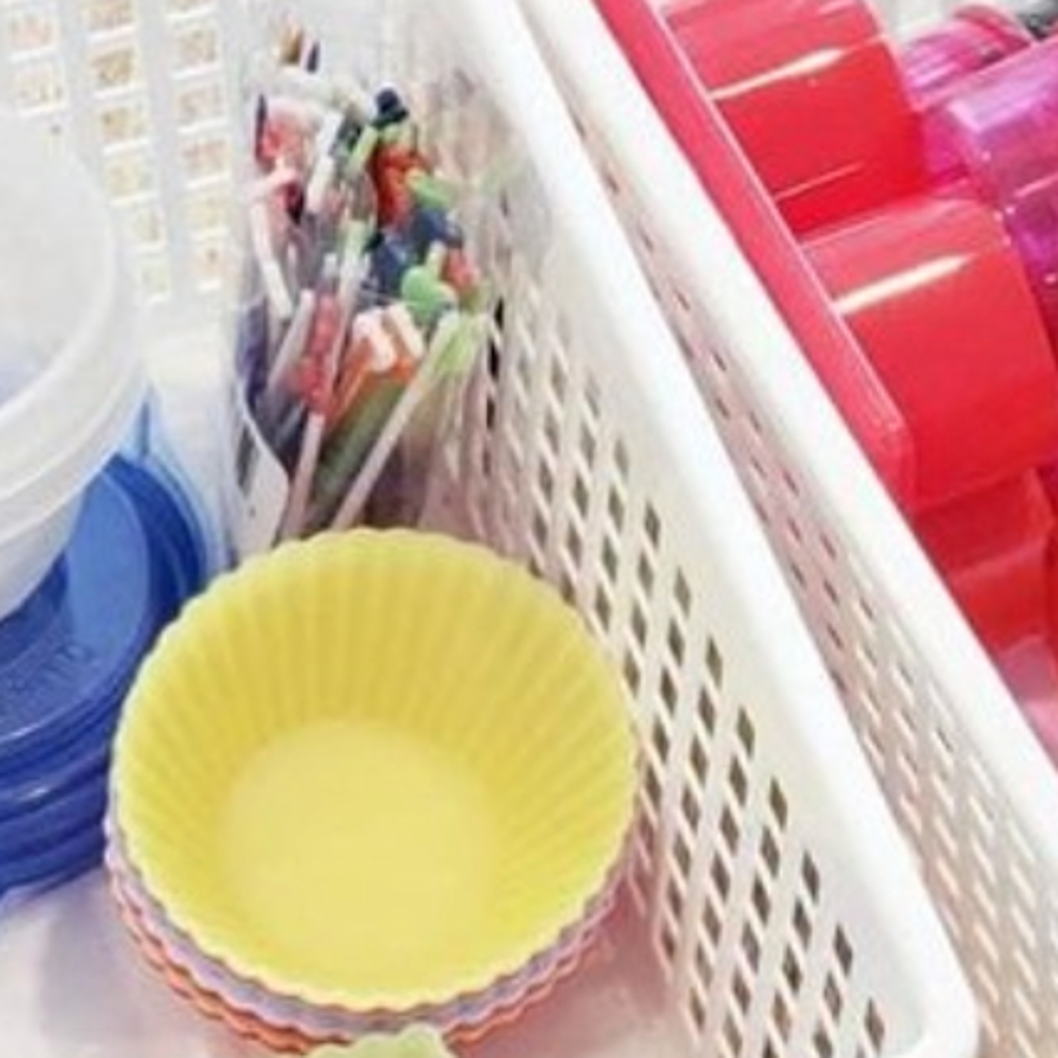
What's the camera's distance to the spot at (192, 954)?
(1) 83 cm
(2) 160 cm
(1) 83 cm
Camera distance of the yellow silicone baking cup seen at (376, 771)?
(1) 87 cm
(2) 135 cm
(1) 87 cm
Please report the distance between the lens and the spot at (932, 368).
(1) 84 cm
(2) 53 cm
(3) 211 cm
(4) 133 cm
(1) 84 cm
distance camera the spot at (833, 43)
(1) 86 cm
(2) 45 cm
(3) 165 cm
(1) 86 cm
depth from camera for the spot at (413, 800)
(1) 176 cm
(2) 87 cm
(2) 87 cm
